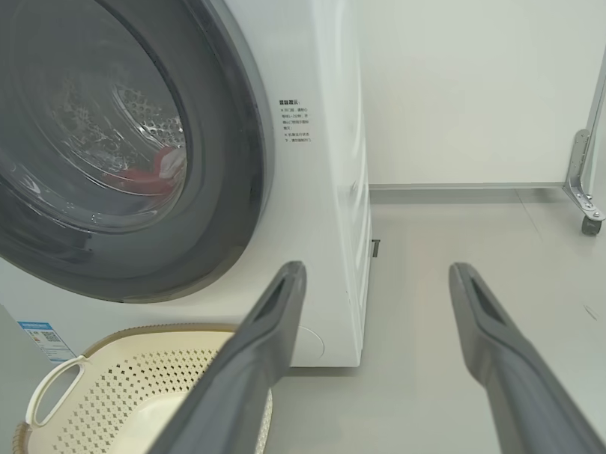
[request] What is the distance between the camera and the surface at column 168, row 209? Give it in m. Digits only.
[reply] 0.47
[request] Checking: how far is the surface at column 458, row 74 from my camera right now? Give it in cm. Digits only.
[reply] 83
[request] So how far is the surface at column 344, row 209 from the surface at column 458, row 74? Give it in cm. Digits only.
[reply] 60
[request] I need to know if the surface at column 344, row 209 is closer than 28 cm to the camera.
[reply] No.
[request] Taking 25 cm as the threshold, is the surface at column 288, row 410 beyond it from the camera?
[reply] Yes.
